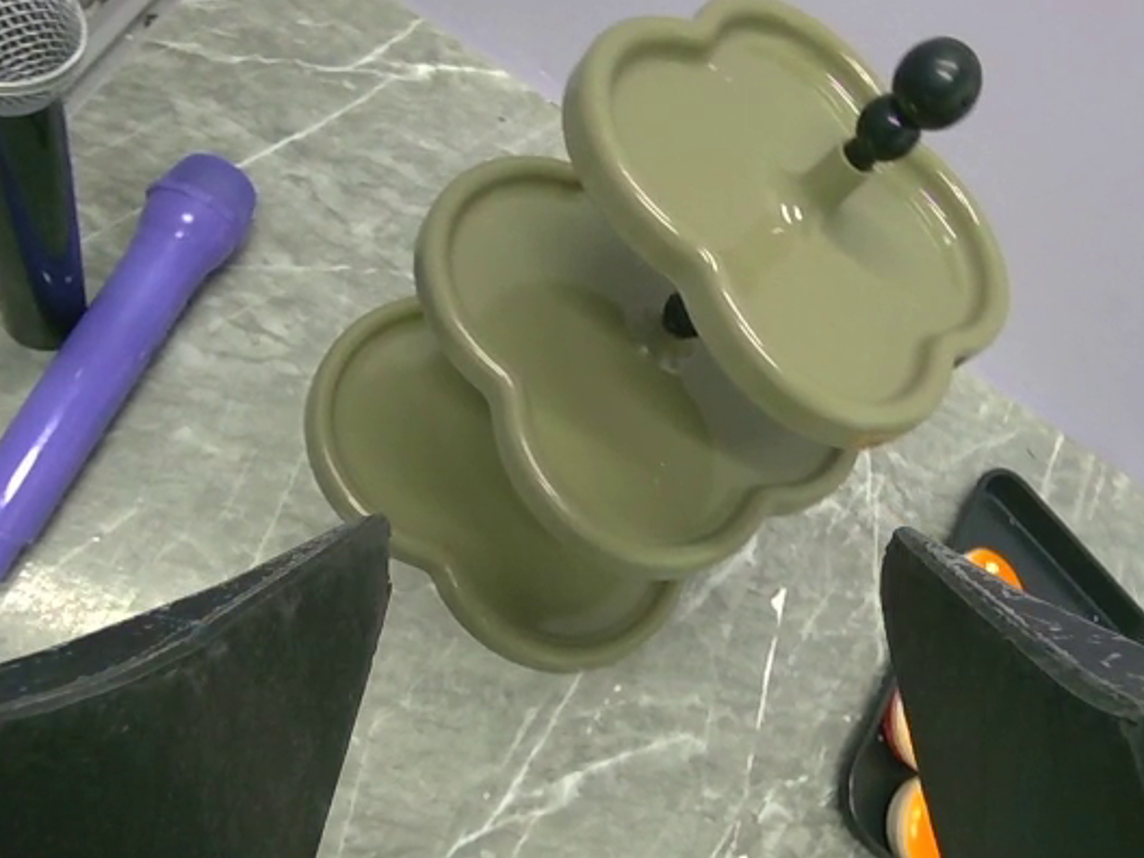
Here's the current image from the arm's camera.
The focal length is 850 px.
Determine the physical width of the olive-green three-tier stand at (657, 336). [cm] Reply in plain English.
From the image, the width of the olive-green three-tier stand at (657, 336) is estimated at 22.0 centimeters.

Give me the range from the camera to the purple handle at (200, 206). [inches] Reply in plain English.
Seen from the camera, the purple handle at (200, 206) lies at a depth of 16.9 inches.

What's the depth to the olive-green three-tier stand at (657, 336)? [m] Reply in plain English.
The estimated depth of the olive-green three-tier stand at (657, 336) from the camera is 0.414 meters.

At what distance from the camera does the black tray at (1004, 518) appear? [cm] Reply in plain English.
The black tray at (1004, 518) sits 72.6 centimeters from the camera.

